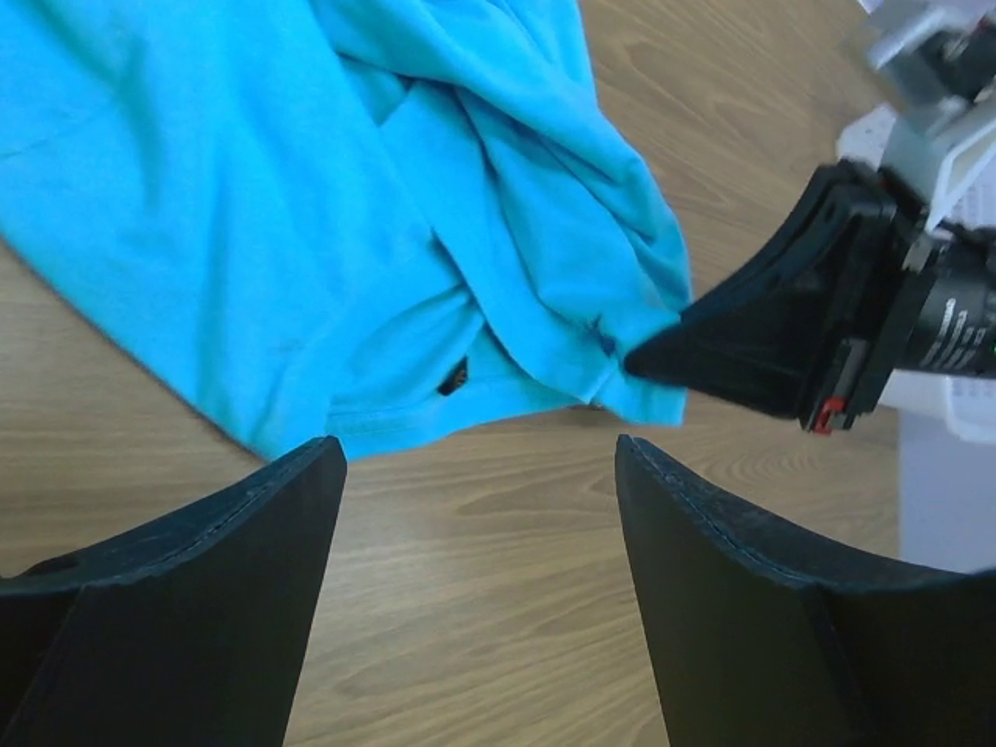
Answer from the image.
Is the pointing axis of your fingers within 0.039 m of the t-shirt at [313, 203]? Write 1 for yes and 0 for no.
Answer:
0
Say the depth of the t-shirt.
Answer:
0.244 m
